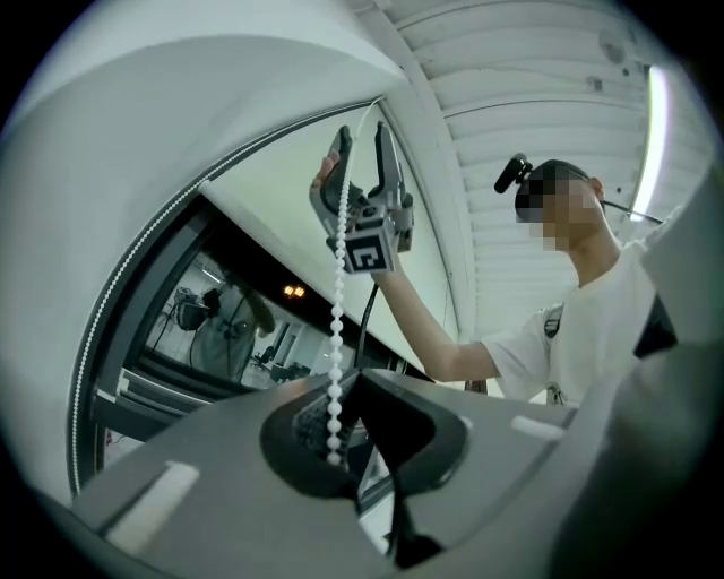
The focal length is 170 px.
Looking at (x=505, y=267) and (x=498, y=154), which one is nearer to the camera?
(x=498, y=154)

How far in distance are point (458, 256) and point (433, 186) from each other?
760mm

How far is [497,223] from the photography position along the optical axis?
4.205ft

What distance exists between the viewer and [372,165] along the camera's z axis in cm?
58.3

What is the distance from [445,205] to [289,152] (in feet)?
4.011

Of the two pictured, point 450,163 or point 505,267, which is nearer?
point 450,163

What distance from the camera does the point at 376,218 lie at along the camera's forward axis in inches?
6.80

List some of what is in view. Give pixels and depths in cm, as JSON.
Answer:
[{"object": "blind", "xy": [283, 214], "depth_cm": 28.1}]

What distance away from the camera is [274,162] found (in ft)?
0.858

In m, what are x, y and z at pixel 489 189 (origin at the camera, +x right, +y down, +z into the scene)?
(1.043, -0.789, 1.082)

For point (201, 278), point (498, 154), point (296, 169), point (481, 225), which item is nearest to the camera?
point (201, 278)

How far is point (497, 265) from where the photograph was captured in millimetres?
1660

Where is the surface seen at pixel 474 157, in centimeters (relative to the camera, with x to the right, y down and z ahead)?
(84.0, -95.1, 94.2)

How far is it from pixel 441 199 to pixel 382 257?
126.4 centimetres

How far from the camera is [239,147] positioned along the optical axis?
209 millimetres

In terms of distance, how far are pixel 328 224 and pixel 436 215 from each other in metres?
1.321

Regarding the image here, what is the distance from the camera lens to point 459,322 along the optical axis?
101.24 inches

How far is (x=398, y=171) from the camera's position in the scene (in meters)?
0.187
